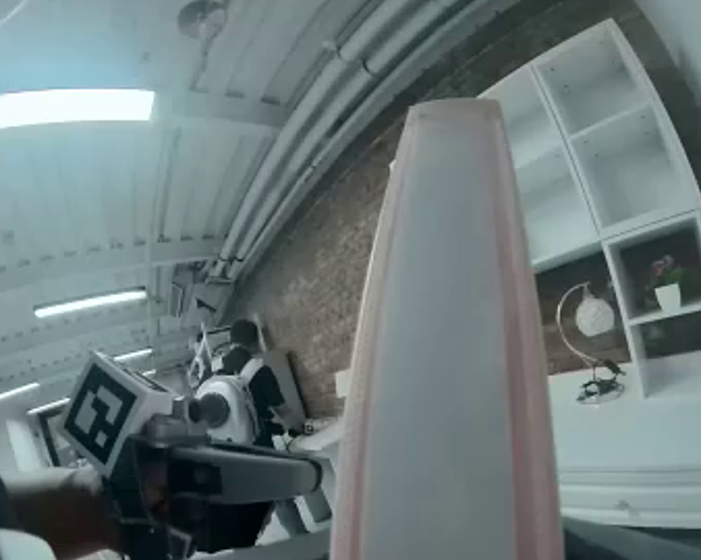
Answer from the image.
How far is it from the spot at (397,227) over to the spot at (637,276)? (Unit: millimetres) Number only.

1190

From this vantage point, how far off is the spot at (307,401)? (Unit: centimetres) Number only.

299.4

